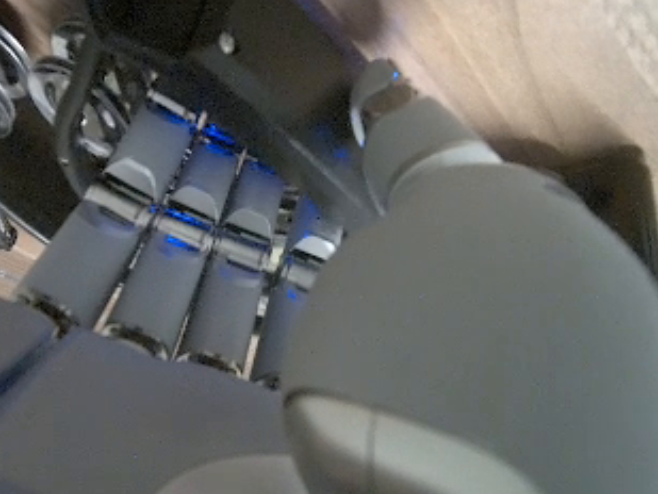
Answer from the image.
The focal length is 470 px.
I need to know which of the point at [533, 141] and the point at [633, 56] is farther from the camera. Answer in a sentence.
Depth comparison of the point at [533, 141] and the point at [633, 56]: the farther is the point at [533, 141].
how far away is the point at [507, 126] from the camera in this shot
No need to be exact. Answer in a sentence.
Looking through the camera, the point at [507, 126] is about 17 centimeters away.
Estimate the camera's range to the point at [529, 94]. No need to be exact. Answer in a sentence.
The range from the camera to the point at [529, 94] is 16 centimeters.
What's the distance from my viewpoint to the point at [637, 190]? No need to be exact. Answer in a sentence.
The z-distance from the camera to the point at [637, 190] is 16 centimeters.
